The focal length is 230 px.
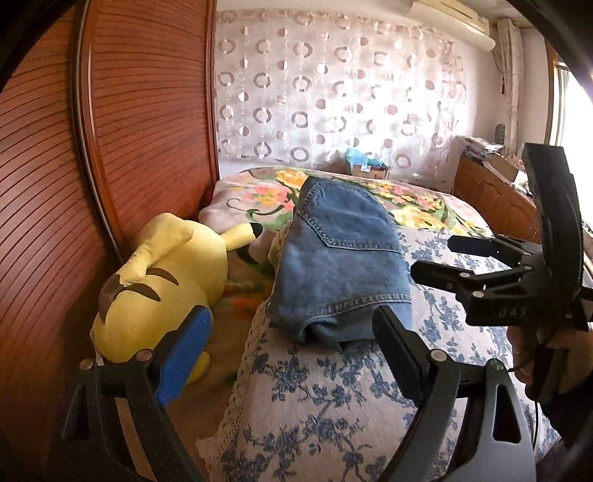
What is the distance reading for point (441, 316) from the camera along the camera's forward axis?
0.235m

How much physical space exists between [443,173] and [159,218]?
7.388 ft

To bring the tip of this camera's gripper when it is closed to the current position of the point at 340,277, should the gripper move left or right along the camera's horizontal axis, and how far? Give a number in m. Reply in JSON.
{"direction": "right", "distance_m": 0.050}

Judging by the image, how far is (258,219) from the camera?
77.3 centimetres

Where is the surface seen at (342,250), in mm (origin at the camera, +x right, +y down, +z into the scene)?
(58, 1, 257)

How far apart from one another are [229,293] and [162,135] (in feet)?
1.769

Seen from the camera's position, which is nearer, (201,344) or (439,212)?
(201,344)

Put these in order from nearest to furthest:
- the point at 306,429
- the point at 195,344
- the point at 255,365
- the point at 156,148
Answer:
the point at 195,344 → the point at 306,429 → the point at 255,365 → the point at 156,148

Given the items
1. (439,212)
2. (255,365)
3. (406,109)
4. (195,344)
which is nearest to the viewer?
(195,344)

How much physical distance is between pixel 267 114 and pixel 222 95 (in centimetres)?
42.7

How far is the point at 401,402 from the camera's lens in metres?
0.158

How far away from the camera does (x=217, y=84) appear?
1.469 metres

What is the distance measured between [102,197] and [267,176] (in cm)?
83.2

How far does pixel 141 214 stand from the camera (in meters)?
0.552

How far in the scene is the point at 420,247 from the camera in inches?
13.62

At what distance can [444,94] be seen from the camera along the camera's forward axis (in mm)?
1281

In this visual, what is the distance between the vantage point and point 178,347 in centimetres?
7.6

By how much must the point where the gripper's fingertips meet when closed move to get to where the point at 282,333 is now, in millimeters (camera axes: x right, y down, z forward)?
(-8, 50, 93)

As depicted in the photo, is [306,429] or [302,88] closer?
[306,429]

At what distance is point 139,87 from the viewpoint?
397 mm

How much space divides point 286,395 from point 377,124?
1.979 m

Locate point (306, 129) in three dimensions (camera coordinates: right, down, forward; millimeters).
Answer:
(128, -987, 1691)

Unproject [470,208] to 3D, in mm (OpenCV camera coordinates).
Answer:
(1143, -266, 1106)

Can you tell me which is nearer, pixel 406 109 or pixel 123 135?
pixel 123 135

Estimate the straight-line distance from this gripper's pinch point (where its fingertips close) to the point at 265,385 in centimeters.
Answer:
10.2

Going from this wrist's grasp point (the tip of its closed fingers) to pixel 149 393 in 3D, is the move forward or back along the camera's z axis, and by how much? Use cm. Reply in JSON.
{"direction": "back", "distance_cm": 7.9}

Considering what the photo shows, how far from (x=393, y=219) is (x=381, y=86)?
1.298 metres
